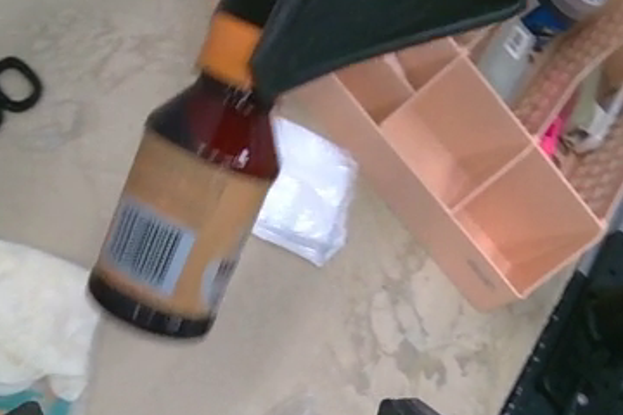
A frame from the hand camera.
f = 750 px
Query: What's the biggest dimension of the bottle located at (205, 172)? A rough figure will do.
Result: about 9 cm
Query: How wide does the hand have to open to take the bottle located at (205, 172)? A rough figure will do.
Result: about 4 cm
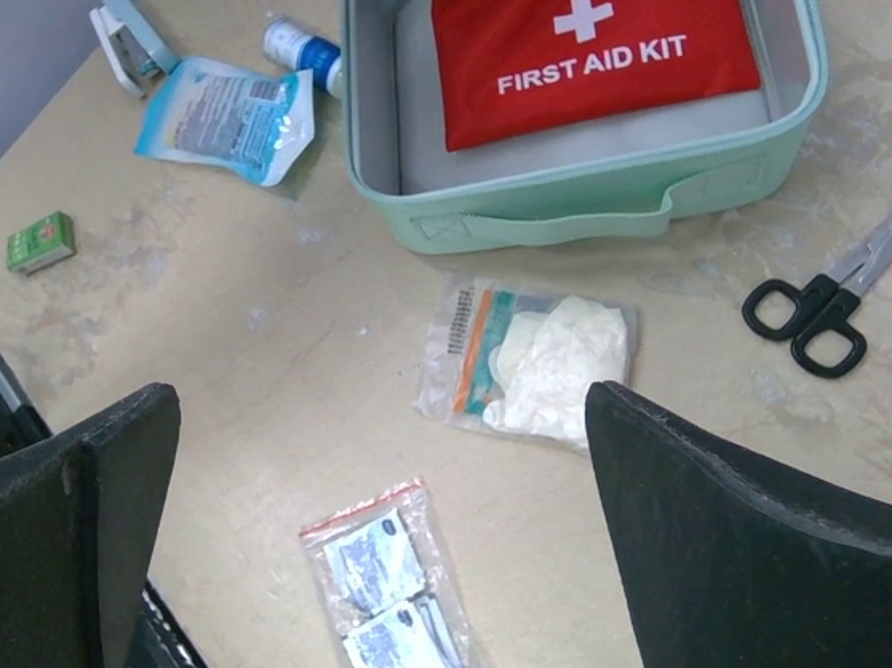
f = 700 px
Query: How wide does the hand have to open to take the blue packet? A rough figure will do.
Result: about 8 cm
